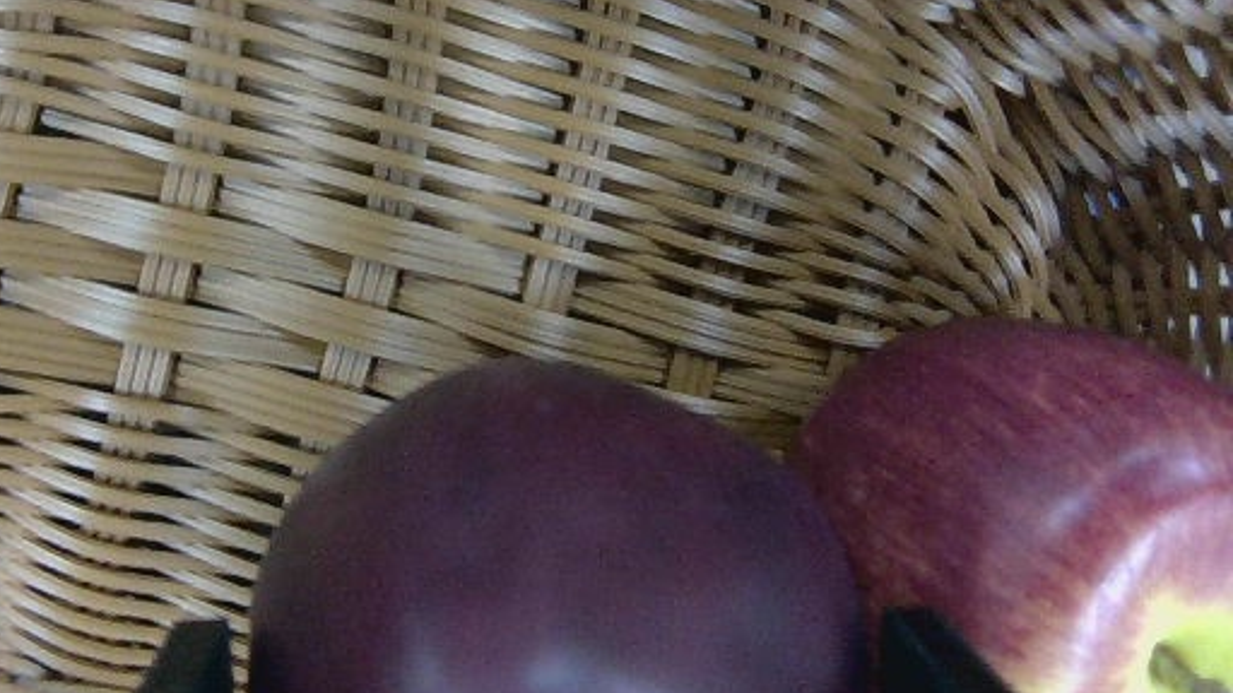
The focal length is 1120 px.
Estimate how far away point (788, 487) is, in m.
0.147
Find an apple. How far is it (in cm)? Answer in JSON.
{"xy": [545, 595], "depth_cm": 12.2}
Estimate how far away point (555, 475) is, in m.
0.132
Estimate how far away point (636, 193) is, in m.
0.202
